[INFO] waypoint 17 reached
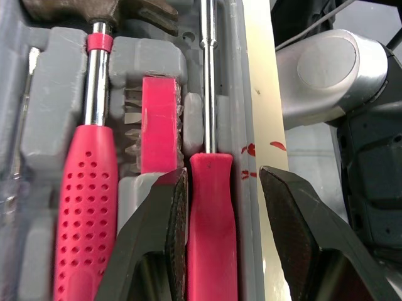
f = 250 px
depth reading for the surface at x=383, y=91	236 mm
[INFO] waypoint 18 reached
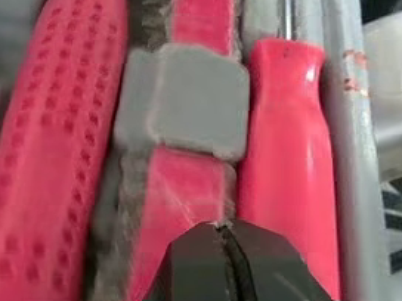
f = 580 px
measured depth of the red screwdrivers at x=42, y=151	106 mm
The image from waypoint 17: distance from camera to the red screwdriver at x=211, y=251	100 mm
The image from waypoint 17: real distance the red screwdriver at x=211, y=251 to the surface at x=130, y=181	44 mm
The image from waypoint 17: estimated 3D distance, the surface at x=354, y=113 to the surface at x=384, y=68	48 mm
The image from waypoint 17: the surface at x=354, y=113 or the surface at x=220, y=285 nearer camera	The surface at x=220, y=285
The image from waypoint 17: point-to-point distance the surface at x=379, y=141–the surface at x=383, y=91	57 mm
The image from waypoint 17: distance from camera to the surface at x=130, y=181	104 mm
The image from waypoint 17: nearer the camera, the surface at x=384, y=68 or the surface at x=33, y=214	The surface at x=33, y=214
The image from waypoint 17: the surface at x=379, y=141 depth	215 mm
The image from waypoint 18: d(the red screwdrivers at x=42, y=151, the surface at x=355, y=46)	90 mm
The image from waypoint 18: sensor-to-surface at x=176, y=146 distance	118 mm
